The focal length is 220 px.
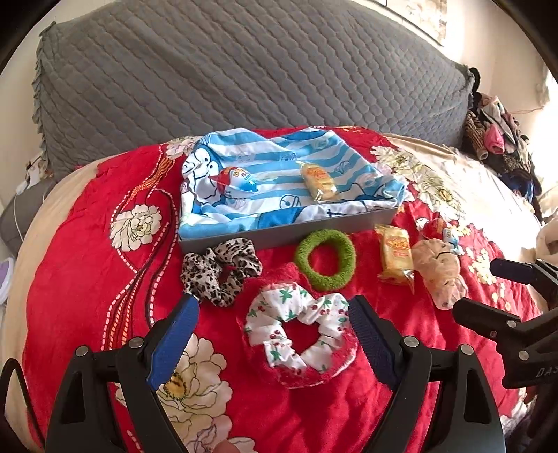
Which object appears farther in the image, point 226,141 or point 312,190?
point 226,141

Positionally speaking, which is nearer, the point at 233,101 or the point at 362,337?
the point at 362,337

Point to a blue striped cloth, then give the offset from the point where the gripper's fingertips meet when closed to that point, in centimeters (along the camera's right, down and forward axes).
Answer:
(279, 167), offset (0.6, -16.6, 25.4)

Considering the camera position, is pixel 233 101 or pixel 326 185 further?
pixel 233 101

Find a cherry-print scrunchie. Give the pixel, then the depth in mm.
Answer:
(300, 329), 192 mm

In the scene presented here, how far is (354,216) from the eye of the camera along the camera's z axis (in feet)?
0.857

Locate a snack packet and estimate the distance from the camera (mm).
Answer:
[319,182], 311 mm

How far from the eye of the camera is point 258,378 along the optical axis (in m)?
0.162

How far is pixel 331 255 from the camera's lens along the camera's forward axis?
256 mm

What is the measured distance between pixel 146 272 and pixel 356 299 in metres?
0.232

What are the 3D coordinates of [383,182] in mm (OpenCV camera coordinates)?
(158, -83, 281)

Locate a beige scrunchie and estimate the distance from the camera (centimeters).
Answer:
[440,271], 18.8 centimeters

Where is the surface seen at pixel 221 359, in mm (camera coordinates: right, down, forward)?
(-50, 113, 175)

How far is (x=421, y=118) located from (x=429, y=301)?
3.152 ft

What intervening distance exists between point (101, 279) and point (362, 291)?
31.5cm

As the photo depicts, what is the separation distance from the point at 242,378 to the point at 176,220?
0.225 meters

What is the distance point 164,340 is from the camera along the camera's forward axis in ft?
0.234

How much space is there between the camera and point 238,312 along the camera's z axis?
205 mm

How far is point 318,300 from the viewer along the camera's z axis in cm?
20.1

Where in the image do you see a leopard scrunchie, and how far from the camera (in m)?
(220, 268), 0.228 m

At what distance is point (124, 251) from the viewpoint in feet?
0.773

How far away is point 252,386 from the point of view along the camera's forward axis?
0.514 ft

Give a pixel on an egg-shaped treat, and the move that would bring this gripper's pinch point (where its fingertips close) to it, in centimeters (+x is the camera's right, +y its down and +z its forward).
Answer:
(236,179), offset (-5.5, -11.8, 16.3)
